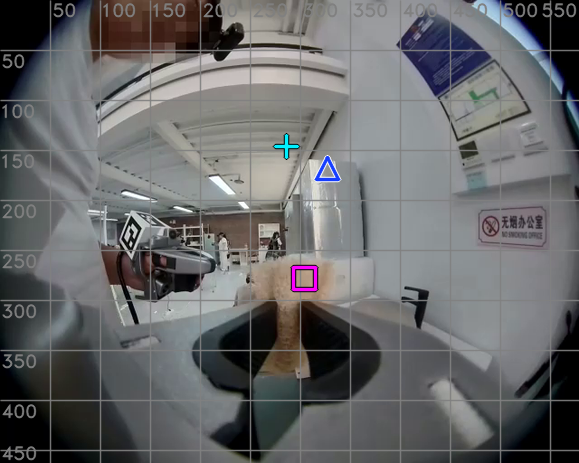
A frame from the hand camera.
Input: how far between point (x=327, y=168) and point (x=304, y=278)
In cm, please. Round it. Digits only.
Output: 92
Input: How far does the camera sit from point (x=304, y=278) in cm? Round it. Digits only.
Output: 11
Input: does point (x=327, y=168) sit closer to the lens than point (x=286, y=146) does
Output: yes
